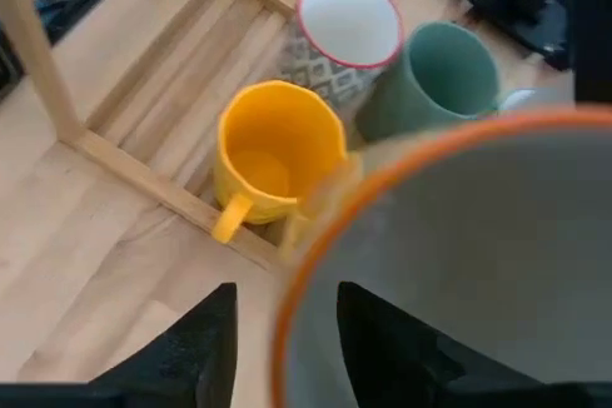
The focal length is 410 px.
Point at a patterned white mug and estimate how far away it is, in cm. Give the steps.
Position in the image: (349, 25)
Opposite edges: (283, 55), (394, 55)
Apparent span = 394 - 283 = 111 px
True span: about 8.5 cm
Distance from the camera = focal length * true span / apparent span = 410 * 8.5 / 111 = 31.4 cm
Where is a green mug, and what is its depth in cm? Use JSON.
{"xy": [438, 75], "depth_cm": 37.0}
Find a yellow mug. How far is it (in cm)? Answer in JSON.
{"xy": [275, 158], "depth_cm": 35.7}
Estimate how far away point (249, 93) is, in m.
0.274
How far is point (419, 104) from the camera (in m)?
0.316
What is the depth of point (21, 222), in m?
0.312
